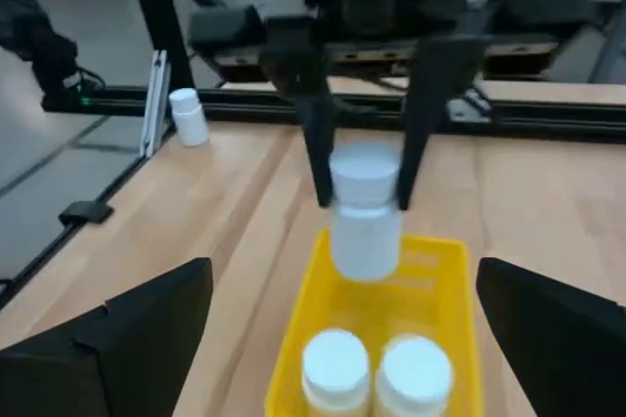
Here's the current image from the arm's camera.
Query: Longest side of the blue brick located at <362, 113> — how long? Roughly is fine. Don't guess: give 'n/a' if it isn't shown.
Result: n/a
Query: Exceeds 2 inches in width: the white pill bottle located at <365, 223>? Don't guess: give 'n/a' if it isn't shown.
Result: No
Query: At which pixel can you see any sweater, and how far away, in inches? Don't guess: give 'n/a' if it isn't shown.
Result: n/a
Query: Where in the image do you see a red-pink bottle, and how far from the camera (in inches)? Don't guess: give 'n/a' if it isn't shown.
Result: n/a
